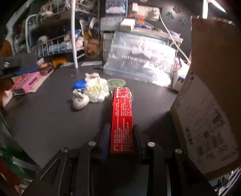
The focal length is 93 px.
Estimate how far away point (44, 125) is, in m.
0.131
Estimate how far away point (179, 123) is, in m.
0.131
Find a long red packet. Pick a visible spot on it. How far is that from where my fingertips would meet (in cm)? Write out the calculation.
Where the fingertips would meet: at (121, 128), depth ≈ 12.9 cm
Long red packet: at (122, 114), depth ≈ 12.8 cm
Forward = object depth - fingertip depth = 12.8 - 12.9 = -0.1 cm
Right of the fingertips ≈ 0.2 cm
Down from the fingertips ≈ -2.0 cm
Total distance = √(forward² + right² + down²) = √((-0.1)² + 0.2² + (-2.0)²) = 2.0 cm
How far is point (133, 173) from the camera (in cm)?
9.3
